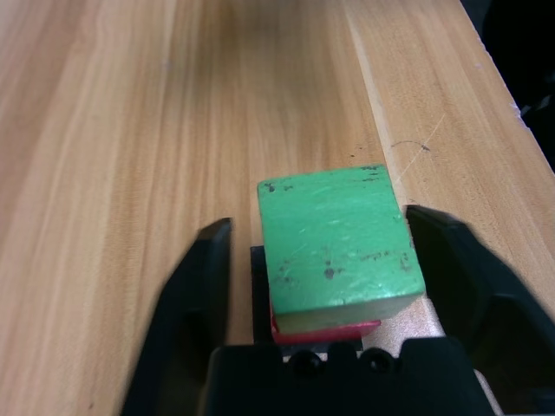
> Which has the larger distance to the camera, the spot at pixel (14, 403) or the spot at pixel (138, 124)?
spot at pixel (138, 124)
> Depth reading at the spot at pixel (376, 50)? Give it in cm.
23.7
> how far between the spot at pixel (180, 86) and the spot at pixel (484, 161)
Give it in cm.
19.4
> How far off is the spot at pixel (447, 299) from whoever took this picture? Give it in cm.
10.0
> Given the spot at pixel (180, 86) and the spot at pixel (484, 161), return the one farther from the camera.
spot at pixel (180, 86)
